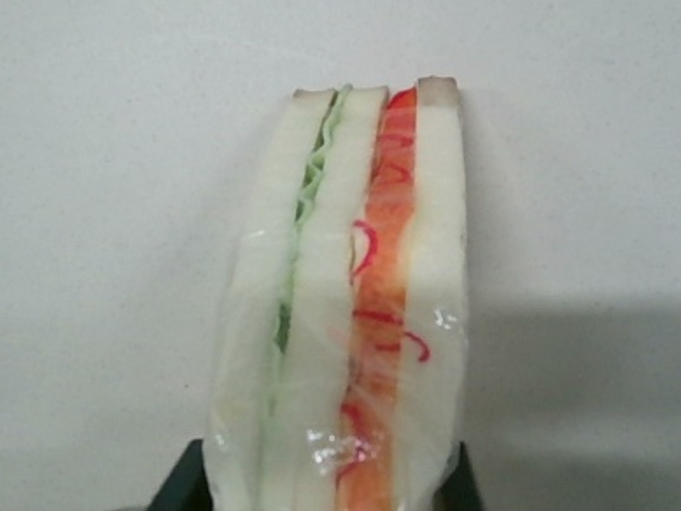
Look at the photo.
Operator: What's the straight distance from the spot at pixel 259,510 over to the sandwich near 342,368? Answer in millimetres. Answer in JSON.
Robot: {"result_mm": 29}
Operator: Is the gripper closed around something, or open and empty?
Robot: It is closed around a wrapped item, with a dark finger on each side.
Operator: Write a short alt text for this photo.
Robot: A gripper holds a plastic-wrapped white-bread sandwich with green and red-orange fillings against a plain pale surface.
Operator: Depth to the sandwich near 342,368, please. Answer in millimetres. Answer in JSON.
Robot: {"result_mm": 131}
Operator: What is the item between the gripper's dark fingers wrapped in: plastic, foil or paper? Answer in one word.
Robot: Plastic
